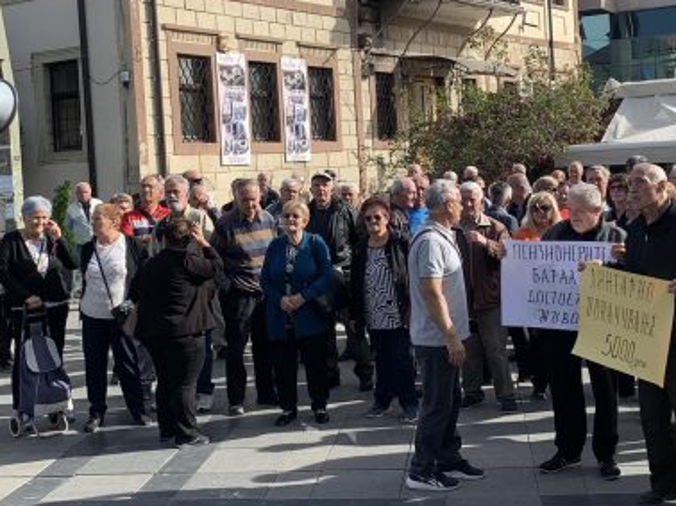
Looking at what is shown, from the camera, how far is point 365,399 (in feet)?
30.0

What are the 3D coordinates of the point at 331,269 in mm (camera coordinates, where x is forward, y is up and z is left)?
(8250, -122, 45)

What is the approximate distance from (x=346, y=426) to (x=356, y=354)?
1.52 meters

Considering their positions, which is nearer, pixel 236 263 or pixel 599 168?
pixel 236 263

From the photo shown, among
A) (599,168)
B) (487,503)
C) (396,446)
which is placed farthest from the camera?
(599,168)

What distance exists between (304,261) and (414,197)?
2.14 metres

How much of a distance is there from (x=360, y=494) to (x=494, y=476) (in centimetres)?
86

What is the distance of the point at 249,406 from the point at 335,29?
14.8 metres

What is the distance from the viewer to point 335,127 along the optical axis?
74.0 ft

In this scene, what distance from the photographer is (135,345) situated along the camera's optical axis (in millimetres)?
8637

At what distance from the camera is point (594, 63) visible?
42110 mm

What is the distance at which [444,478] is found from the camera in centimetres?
645

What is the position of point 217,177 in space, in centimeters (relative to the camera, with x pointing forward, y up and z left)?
(1973, 141, 224)

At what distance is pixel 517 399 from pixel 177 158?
11.3 metres

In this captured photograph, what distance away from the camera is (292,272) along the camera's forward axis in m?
8.26

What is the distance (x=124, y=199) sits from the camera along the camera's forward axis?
403 inches

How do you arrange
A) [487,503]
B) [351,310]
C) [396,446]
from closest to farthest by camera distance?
[487,503]
[396,446]
[351,310]

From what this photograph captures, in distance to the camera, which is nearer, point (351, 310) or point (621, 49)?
point (351, 310)

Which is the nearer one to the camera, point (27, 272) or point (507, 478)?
point (507, 478)

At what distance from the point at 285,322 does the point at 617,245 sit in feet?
9.55

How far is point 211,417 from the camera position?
28.6ft

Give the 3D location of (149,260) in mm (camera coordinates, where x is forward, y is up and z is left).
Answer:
(7775, -47, 1368)

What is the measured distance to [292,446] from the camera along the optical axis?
7.65 m
